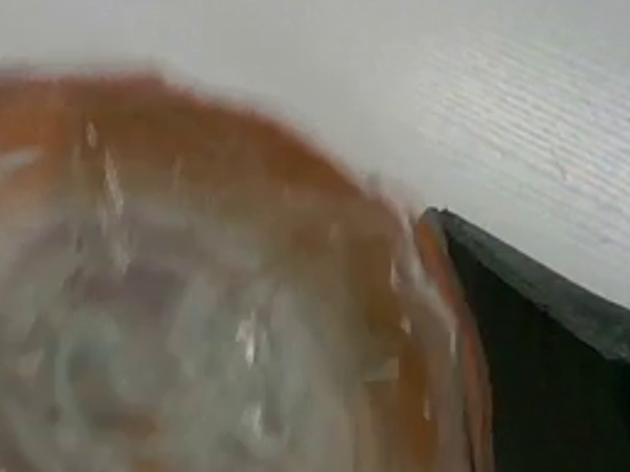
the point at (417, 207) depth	40.7 centimetres
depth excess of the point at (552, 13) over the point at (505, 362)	27.5 centimetres
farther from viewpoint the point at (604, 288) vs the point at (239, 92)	the point at (239, 92)
